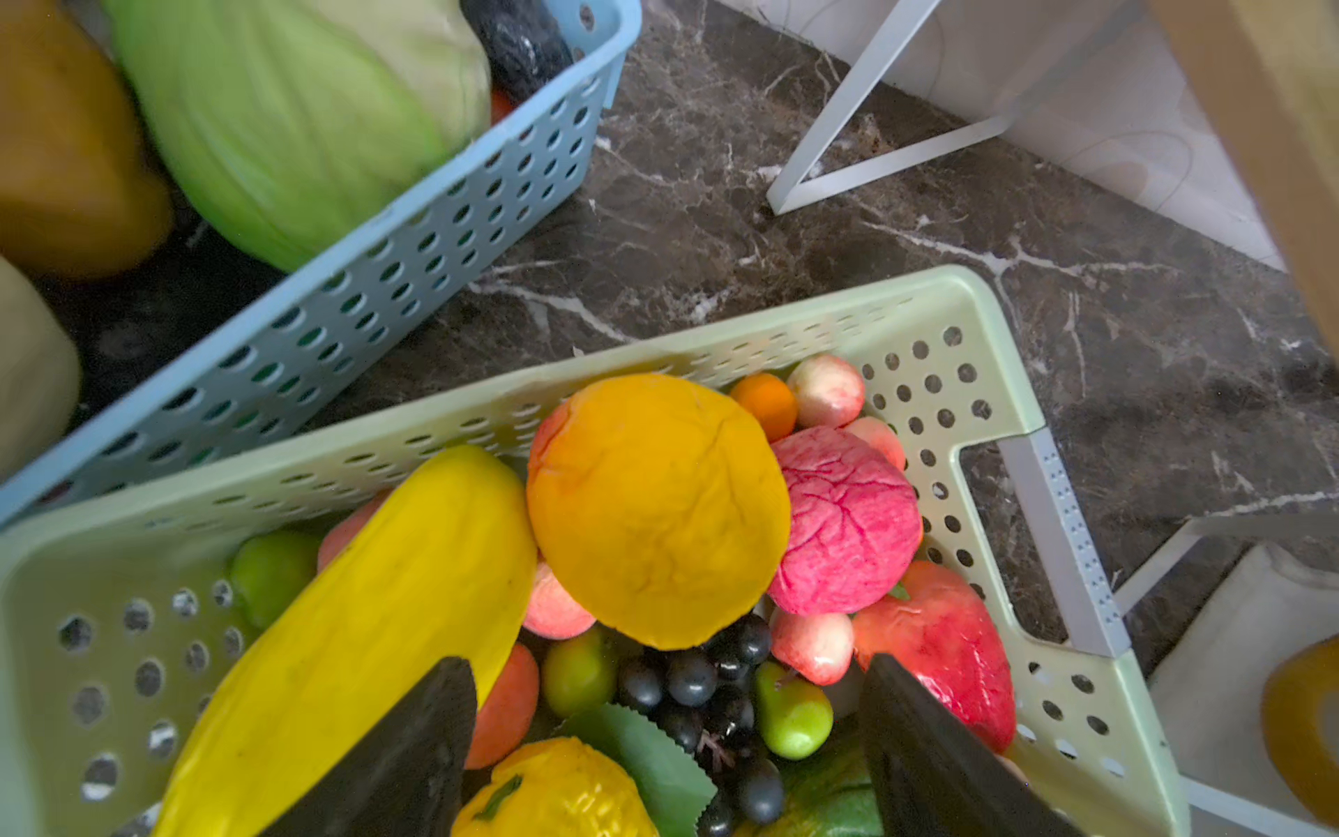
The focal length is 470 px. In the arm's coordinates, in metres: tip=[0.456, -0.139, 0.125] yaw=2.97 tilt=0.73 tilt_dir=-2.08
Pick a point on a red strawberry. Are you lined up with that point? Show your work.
Red strawberry: pixel (936, 632)
Spot straight below the gripper: (596, 621)
Error right in the image ≈ 0.132 m
Error up in the image ≈ -0.008 m
Image right, in the arm's axes = (cos(yaw), sin(yaw)) = (cos(2.97), sin(2.97)) = (-0.985, 0.171)
Image up, in the arm's axes = (-sin(yaw), cos(yaw)) = (-0.171, -0.985)
Move = error right · image right + error up · image up = 0.132 · (-0.985, 0.171) + (-0.008) · (-0.171, -0.985) = (-0.129, 0.030) m
New position = tip + move = (0.456, -0.139) + (-0.129, 0.030) = (0.327, -0.109) m
Distance to move = √((-0.129)² + 0.030²) = 0.132 m
Lined up (within 0.02 m)? 0.132 ≥ 0.02, so no
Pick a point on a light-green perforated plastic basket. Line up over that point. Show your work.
Light-green perforated plastic basket: pixel (123, 637)
Spot straight below the gripper: (596, 621)
Error right in the image ≈ -0.121 m
Error up in the image ≈ 0.005 m, ignoring height (the point only appears below the landing spot because of the viewpoint)
Image right, in the arm's axes = (cos(yaw), sin(yaw)) = (cos(2.97), sin(2.97)) = (-0.985, 0.171)
Image up, in the arm's axes = (-sin(yaw), cos(yaw)) = (-0.171, -0.985)
Move = error right · image right + error up · image up = -0.121 · (-0.985, 0.171) + 0.005 · (-0.171, -0.985) = (0.118, -0.026) m
New position = tip + move = (0.456, -0.139) + (0.118, -0.026) = (0.574, -0.165) m
Distance to move = √(0.118² + (-0.026)²) = 0.121 m
Lined up before moving (within 0.02 m)? 0.121 ≥ 0.02, so no
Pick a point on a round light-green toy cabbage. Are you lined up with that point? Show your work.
Round light-green toy cabbage: pixel (304, 102)
Spot straight below the gripper: (596, 621)
Error right in the image ≈ -0.083 m
Error up in the image ≈ 0.122 m
Image right, in the arm's axes = (cos(yaw), sin(yaw)) = (cos(2.97), sin(2.97)) = (-0.985, 0.171)
Image up, in the arm's axes = (-sin(yaw), cos(yaw)) = (-0.171, -0.985)
Move = error right · image right + error up · image up = -0.083 · (-0.985, 0.171) + 0.122 · (-0.171, -0.985) = (0.061, -0.134) m
New position = tip + move = (0.456, -0.139) + (0.061, -0.134) = (0.517, -0.273) m
Distance to move = √(0.061² + (-0.134)²) = 0.147 m
Lined up (within 0.02 m)? 0.147 ≥ 0.02, so no
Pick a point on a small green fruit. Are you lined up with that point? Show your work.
Small green fruit: pixel (792, 704)
Spot straight below the gripper: (596, 621)
Error right in the image ≈ 0.080 m
Error up in the image ≈ -0.034 m
Image right, in the arm's axes = (cos(yaw), sin(yaw)) = (cos(2.97), sin(2.97)) = (-0.985, 0.171)
Image up, in the arm's axes = (-sin(yaw), cos(yaw)) = (-0.171, -0.985)
Move = error right · image right + error up · image up = 0.080 · (-0.985, 0.171) + (-0.034) · (-0.171, -0.985) = (-0.073, 0.047) m
New position = tip + move = (0.456, -0.139) + (-0.073, 0.047) = (0.383, -0.092) m
Distance to move = √((-0.073)² + 0.047²) = 0.087 m
Lined up (within 0.02 m)? 0.087 ≥ 0.02, so no
